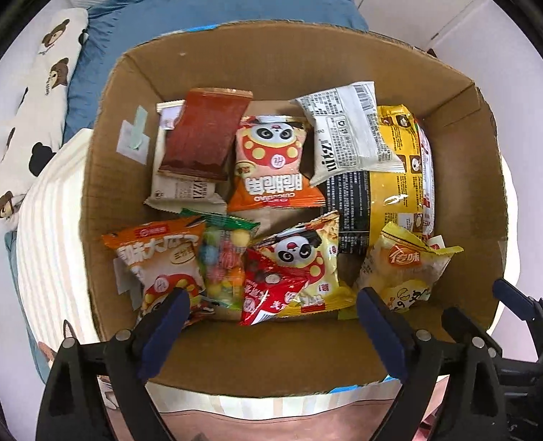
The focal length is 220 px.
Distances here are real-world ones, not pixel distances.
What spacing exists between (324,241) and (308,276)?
0.031 meters

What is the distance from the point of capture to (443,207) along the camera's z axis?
196 mm

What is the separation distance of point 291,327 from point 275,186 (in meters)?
0.129

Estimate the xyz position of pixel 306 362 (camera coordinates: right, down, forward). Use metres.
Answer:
(0.025, 0.102, 0.134)

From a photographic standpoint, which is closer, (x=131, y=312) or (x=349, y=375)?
(x=349, y=375)

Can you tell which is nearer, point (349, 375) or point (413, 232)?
point (349, 375)

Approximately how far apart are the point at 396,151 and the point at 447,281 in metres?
0.155

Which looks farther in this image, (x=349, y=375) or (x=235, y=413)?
(x=235, y=413)

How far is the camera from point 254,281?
173mm

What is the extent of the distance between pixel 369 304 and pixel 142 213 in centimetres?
19.3

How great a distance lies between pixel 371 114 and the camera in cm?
15.6

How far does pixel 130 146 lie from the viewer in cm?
15.6

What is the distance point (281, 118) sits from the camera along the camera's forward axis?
18.7 cm

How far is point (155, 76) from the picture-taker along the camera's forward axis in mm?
152

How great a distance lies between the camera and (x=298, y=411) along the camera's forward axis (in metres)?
0.214

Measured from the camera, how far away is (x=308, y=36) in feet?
0.405

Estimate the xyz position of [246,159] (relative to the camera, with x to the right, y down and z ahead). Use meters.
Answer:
(-0.021, -0.051, 0.182)

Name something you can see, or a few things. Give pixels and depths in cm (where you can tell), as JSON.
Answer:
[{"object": "panda pack", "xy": [306, 258], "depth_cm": 18.3}, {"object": "bear-print pillow", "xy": [33, 101]}, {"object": "cardboard box", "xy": [270, 352], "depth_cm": 15.0}, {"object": "yellow chip bag", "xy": [407, 265], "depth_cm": 14.1}]
